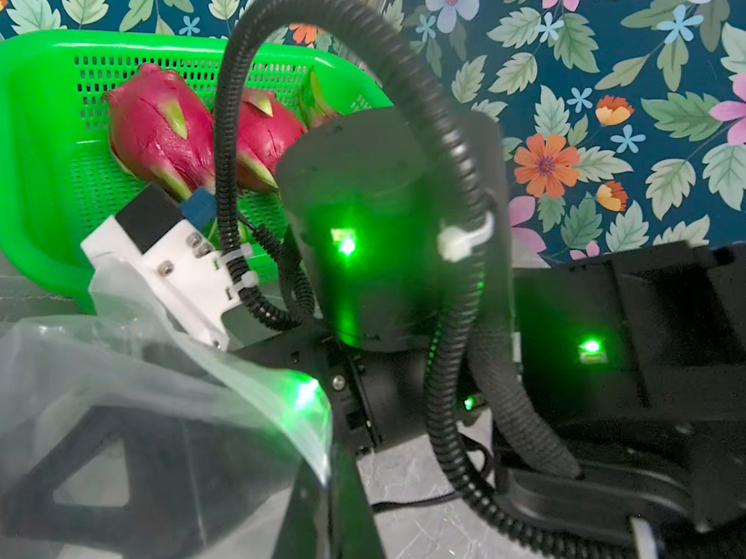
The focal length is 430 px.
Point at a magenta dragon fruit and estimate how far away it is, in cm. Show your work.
Location: (268, 131)
Edge pixels: (266, 190), (274, 96)
Size in pixels = √((274 - 266)² + (190 - 96)²) = 94 px
Actual size ≈ 8.7 cm
Depth = focal length × actual size / size in pixels = 430 × 8.7 / 94 = 39.8 cm
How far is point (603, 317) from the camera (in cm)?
12.7
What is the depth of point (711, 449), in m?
0.104
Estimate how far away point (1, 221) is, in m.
0.248
